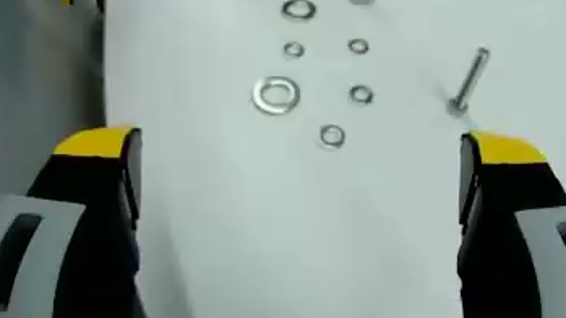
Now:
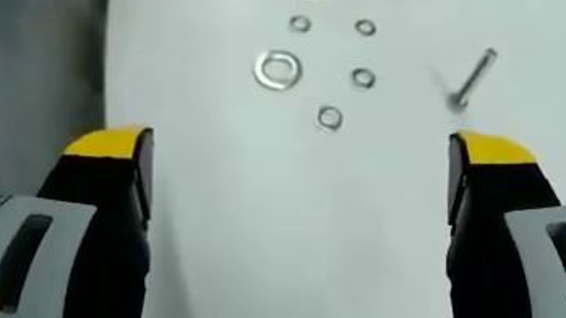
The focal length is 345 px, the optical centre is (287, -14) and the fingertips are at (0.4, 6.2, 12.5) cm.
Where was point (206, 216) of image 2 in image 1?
[212, 237]
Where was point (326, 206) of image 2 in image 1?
[333, 220]
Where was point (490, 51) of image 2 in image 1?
[482, 50]
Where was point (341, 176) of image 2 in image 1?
[345, 190]
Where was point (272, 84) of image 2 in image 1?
[272, 109]
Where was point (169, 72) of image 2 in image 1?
[168, 103]
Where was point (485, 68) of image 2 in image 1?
[480, 68]
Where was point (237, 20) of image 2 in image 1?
[230, 48]
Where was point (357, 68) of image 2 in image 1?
[354, 86]
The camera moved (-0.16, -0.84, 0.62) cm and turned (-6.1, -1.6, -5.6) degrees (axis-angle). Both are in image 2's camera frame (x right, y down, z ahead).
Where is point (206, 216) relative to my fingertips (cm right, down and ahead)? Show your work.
In image 1: (212, 237)
Lens distortion: too large to triangulate
Depth ≈ 16.0 cm
Right of the camera ≈ -4.6 cm
Down from the camera ≈ 13.0 cm
Offset = (right, down, depth) - fingertips = (-4.6, 13.0, 16.0) - (0.4, 6.2, 12.5) = (-5.0, 6.8, 3.5) cm
Between the fingers? no
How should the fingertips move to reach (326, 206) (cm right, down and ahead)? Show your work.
In image 1: (333, 220)
Lens distortion: too large to triangulate
Depth ≈ 17.1 cm
Right of the camera ≈ 2.3 cm
Down from the camera ≈ 12.9 cm
Offset = (right, down, depth) - fingertips = (2.3, 12.9, 17.1) - (0.4, 6.2, 12.5) = (1.9, 6.7, 4.6) cm
Between the fingers? no
